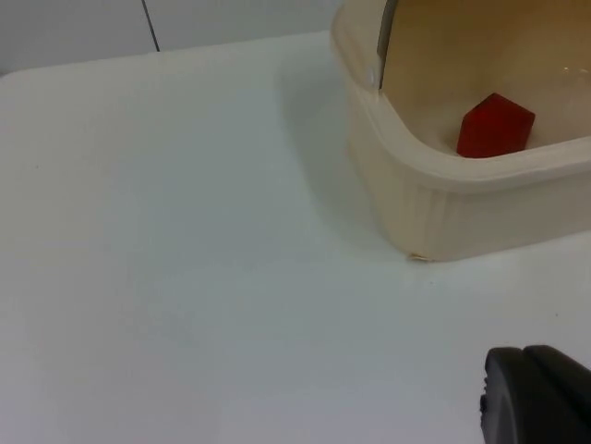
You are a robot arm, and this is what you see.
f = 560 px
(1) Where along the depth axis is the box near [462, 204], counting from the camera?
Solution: 43.9 cm.
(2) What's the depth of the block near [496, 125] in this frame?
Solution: 54.7 cm.
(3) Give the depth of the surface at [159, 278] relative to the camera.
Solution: 51.4 cm.
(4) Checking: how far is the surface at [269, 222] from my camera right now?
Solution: 54.7 cm.
